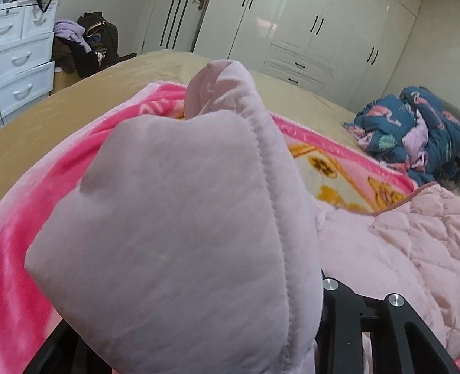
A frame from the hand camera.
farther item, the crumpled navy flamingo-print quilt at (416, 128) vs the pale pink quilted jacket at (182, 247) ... the crumpled navy flamingo-print quilt
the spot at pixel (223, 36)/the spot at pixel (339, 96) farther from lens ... the spot at pixel (339, 96)
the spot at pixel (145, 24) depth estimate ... 2.46m
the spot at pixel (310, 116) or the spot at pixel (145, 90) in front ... the spot at pixel (145, 90)
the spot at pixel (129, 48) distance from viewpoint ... 2.58m
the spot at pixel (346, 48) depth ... 2.07m
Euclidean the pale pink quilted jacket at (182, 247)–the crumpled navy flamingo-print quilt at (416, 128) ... 1.31m
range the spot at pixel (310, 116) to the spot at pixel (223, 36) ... 1.78m
